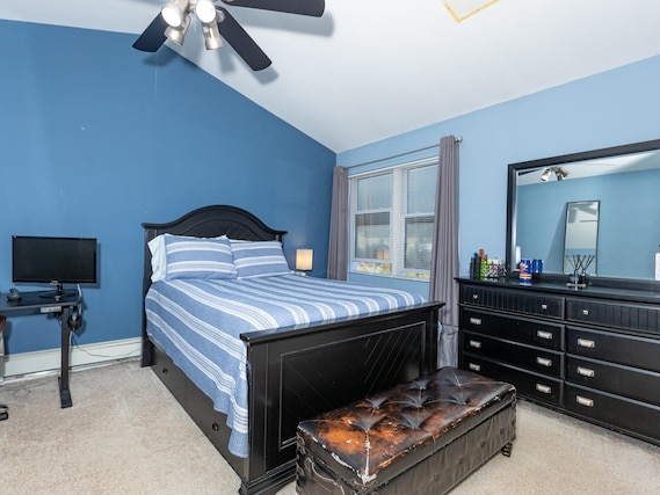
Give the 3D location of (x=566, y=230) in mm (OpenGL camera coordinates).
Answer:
(1867, 138, -2824)

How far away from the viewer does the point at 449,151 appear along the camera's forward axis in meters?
3.47

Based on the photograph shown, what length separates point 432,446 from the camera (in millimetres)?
1448

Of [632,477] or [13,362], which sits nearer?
[632,477]

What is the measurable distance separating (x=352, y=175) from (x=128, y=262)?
2919 millimetres

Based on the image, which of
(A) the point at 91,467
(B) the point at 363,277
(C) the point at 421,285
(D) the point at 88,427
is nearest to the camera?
(A) the point at 91,467

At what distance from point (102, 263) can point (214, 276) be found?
108cm

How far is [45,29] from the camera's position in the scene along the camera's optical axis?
286 cm

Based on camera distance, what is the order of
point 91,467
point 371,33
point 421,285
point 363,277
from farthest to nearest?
point 363,277, point 421,285, point 371,33, point 91,467

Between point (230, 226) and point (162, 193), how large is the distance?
774mm

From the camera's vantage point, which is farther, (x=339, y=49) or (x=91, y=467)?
(x=339, y=49)

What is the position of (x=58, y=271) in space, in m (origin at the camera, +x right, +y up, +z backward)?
(-2.20, -0.20, -2.69)

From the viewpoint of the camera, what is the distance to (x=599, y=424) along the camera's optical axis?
7.42 feet

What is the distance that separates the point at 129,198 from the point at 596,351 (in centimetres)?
399

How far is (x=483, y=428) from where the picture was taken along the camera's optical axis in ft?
5.72

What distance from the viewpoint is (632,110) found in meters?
2.54

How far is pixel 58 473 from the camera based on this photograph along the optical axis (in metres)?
1.70

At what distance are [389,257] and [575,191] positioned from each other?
203cm

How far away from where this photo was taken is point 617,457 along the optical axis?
2034 millimetres

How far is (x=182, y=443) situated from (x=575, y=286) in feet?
9.27

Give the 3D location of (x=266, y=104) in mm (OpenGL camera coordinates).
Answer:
(-782, 1731, -4151)

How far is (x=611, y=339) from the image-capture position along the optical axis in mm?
2228

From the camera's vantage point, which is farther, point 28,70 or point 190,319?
point 28,70
